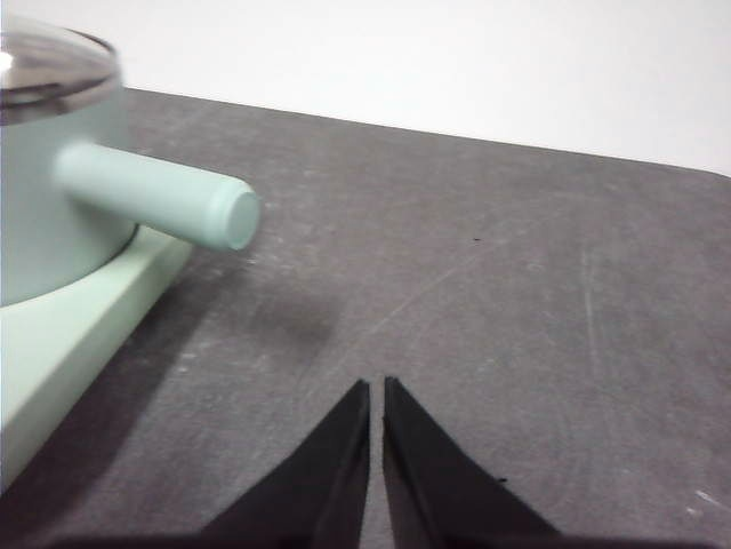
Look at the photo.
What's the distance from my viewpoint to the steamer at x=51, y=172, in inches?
8.5 in

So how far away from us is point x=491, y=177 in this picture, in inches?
23.2 in

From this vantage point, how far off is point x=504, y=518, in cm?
6.9 cm

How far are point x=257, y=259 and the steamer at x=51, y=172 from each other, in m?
0.181 m

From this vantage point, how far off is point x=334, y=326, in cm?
33.3 cm

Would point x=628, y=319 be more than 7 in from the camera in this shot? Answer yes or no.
yes

